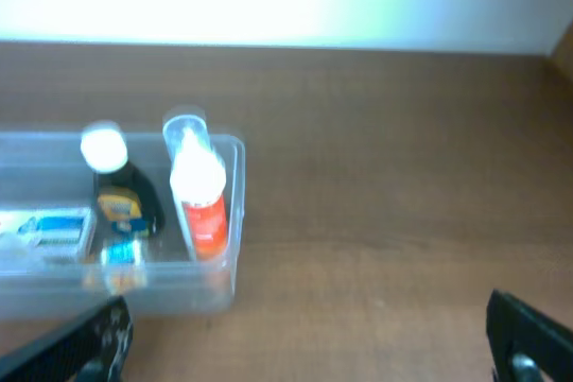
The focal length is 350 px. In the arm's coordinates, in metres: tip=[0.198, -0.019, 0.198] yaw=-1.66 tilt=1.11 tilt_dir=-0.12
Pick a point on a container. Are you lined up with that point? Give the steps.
Container: pixel (23, 169)
Where the gripper would land if lowered straight down: below the picture
Gap right in the picture ≈ -0.238 m
Gap up in the picture ≈ 0.172 m
Picture right, in the arm's axes = (cos(yaw), sin(yaw)) = (cos(-1.66), sin(-1.66)) = (-0.089, -0.996)
Picture up, in the arm's axes = (-sin(yaw), cos(yaw)) = (0.996, -0.089)
Move = gap right * picture right + gap up * picture up = -0.238 * (-0.089, -0.996) + 0.172 * (0.996, -0.089) = (0.192, 0.222) m
Goal = tip + move = (0.198, -0.019) + (0.192, 0.222) = (0.390, 0.203) m
Length of the move = sqrt(0.192^2 + 0.222^2) = 0.294 m
Lined up (within 0.02 m)? 0.294 >= 0.02, so no
